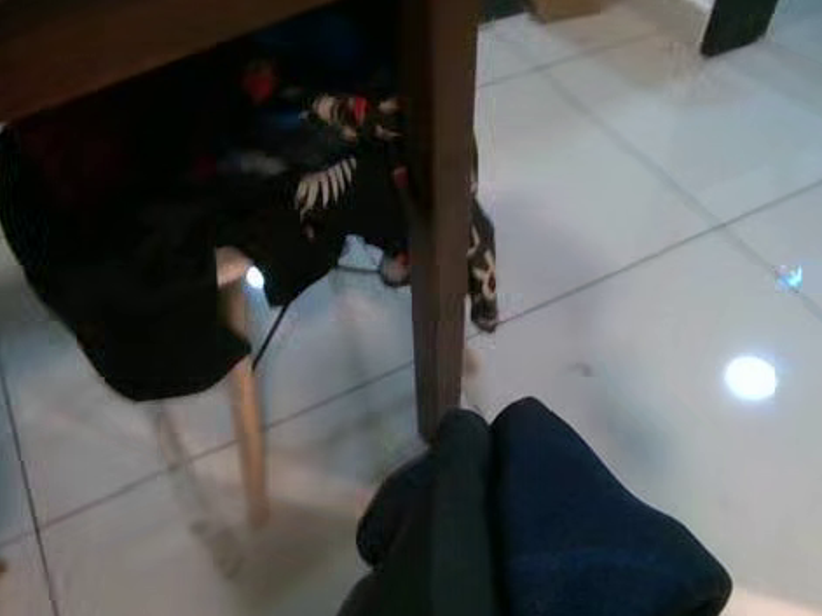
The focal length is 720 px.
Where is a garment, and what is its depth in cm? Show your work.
Pixel: (224, 149)
Edges: (32, 283), (399, 149)
Span in the image = √((399 - 32)² + (283 - 149)²) = 391 px
Real span ≈ 32.3 cm
Distance = focal length × real span / span in the image = 720 × 32.3 / 391 = 59.5 cm
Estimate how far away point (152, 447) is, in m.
0.904
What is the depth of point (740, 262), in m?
1.122
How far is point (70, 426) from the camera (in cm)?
91.6
